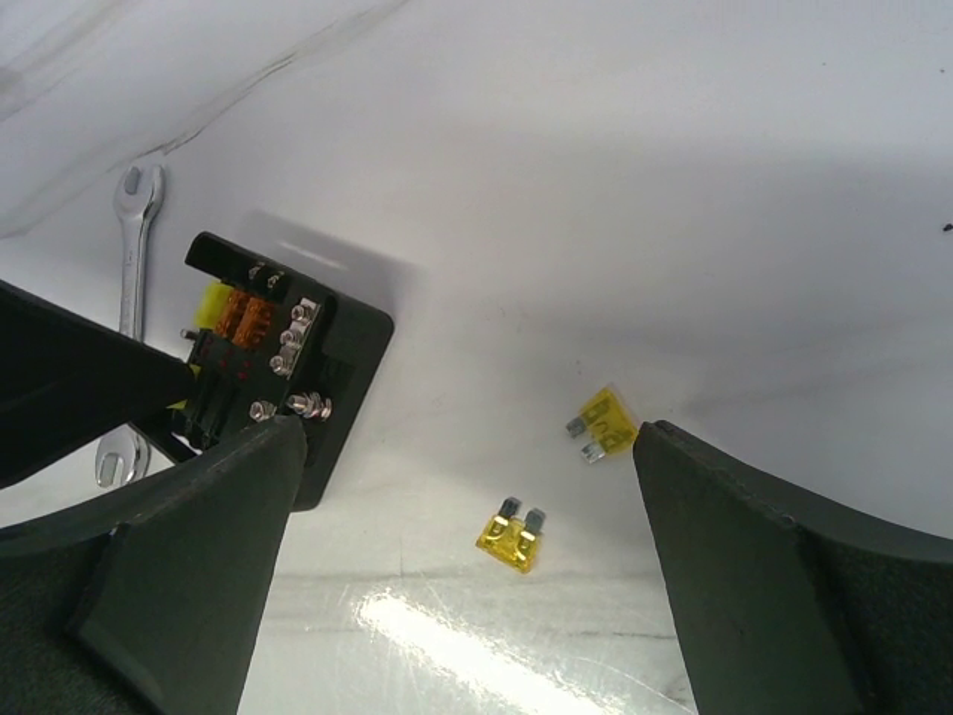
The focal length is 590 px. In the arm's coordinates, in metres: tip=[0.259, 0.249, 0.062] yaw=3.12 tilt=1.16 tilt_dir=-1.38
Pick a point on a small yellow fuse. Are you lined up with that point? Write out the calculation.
Small yellow fuse: pixel (603, 417)
Going straight down, the gripper lands at: (532, 447)
Gap right in the image ≈ 0.025 m
Gap up in the image ≈ 0.008 m
Image right, in the arm's axes = (cos(yaw), sin(yaw)) = (cos(3.12), sin(3.12)) = (-1.000, 0.022)
Image up, in the arm's axes = (-sin(yaw), cos(yaw)) = (-0.022, -1.000)
Move = gap right × image right + gap up × image up = 0.025 × (-1.000, 0.022) + 0.008 × (-0.022, -1.000) = (-0.025, -0.007) m
Goal = tip + move = (0.259, 0.249) + (-0.025, -0.007) = (0.234, 0.242) m
Length of the move = √((-0.025)² + (-0.007)²) = 0.026 m
Lined up (within 0.02 m)? 0.026 ≥ 0.02, so no
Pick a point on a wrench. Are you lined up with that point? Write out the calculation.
Wrench: pixel (137, 201)
Going straight down, the gripper lands at: (532, 447)
Gap right in the image ≈ -0.215 m
Gap up in the image ≈ 0.136 m
Image right, in the arm's axes = (cos(yaw), sin(yaw)) = (cos(3.12), sin(3.12)) = (-1.000, 0.022)
Image up, in the arm's axes = (-sin(yaw), cos(yaw)) = (-0.022, -1.000)
Move = gap right × image right + gap up × image up = -0.215 × (-1.000, 0.022) + 0.136 × (-0.022, -1.000) = (0.212, -0.141) m
Goal = tip + move = (0.259, 0.249) + (0.212, -0.141) = (0.471, 0.108) m
Length of the move = √(0.212² + (-0.141)²) = 0.255 m
Lined up (within 0.02 m)? 0.255 ≥ 0.02, so no
